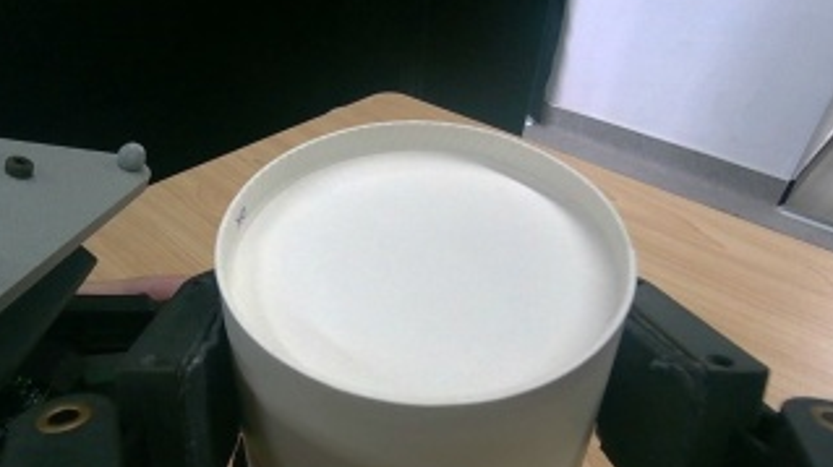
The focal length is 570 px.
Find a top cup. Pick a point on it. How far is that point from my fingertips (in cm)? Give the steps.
Where the fingertips would meet: pixel (407, 304), depth ≈ 11.2 cm
Top cup: pixel (424, 337), depth ≈ 7.0 cm
Forward = object depth - fingertip depth = 7.0 - 11.2 = -4.2 cm
Right of the fingertips ≈ -0.1 cm
Down from the fingertips ≈ 0.2 cm
Straight-line distance = √(forward² + right² + down²) = √((-4.2)² + (-0.1)² + 0.2²) = 4.2 cm
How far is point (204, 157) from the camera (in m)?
1.309
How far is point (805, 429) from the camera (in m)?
0.062
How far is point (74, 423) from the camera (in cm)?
6.3
